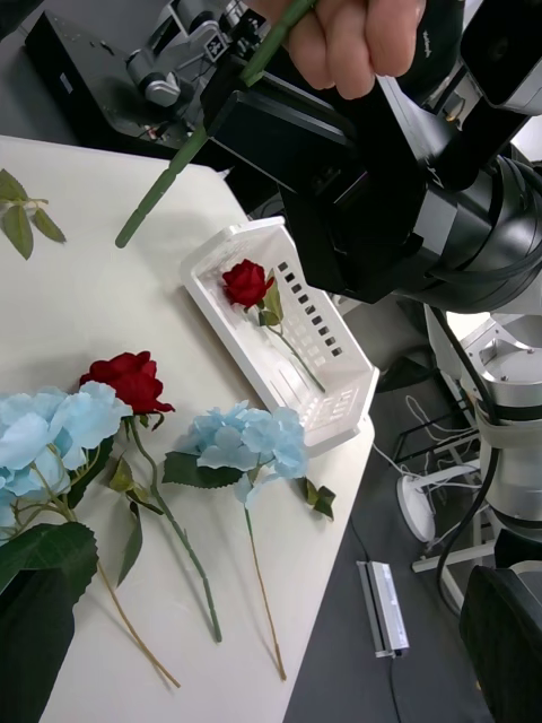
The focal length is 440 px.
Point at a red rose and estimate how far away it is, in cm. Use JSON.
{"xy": [247, 282], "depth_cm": 73.7}
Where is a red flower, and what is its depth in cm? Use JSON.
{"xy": [134, 380], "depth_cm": 43.6}
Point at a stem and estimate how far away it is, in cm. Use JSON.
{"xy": [155, 490], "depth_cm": 46.2}
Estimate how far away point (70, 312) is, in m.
0.487
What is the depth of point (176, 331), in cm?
62.3
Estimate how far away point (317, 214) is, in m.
0.206
